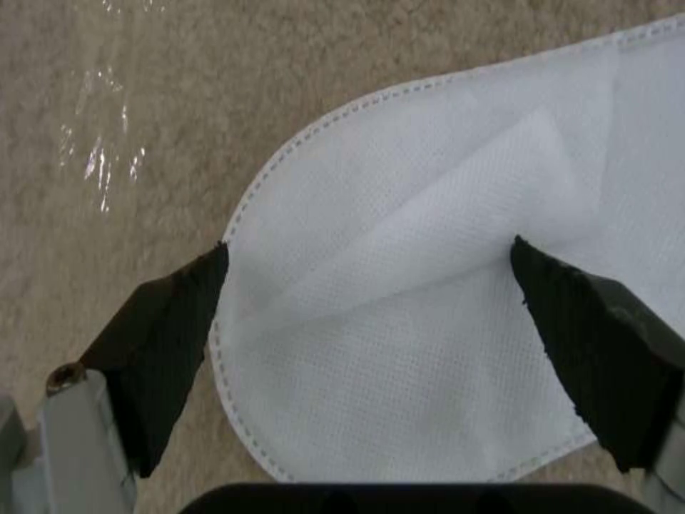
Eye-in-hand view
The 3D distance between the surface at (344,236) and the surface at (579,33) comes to 103 mm.
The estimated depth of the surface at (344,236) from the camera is 125 mm.
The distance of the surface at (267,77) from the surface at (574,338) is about 125 mm.
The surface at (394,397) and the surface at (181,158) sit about 109 mm from each other.
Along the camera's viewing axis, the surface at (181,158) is 141 mm out.
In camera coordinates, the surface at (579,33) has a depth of 126 mm.
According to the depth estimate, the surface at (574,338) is 92 mm from the camera.
